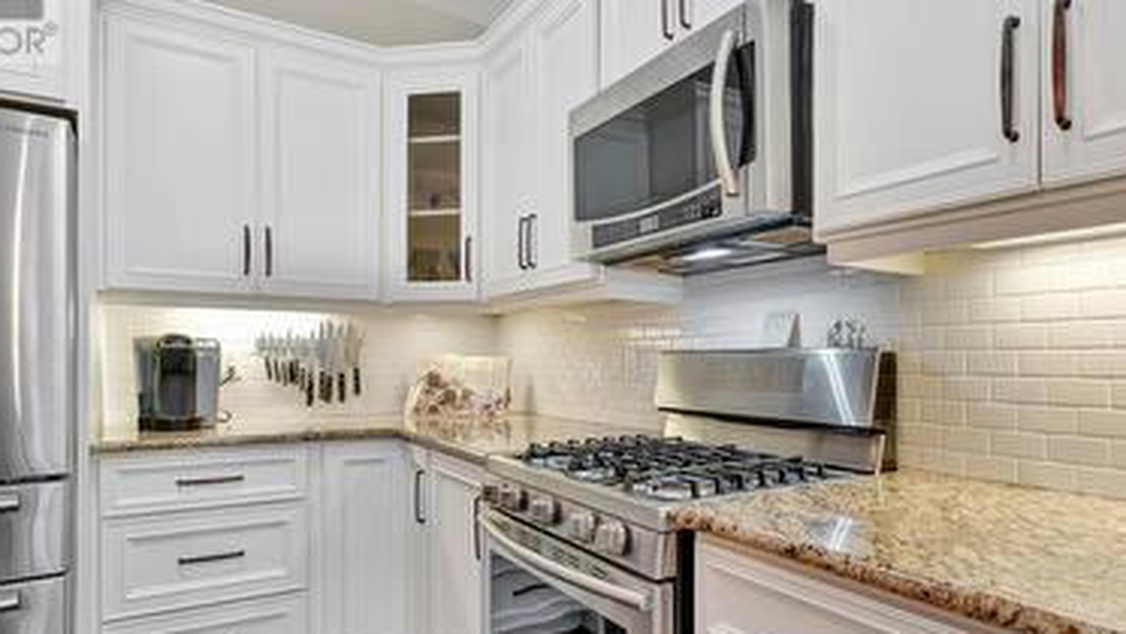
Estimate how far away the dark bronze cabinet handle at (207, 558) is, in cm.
228.5
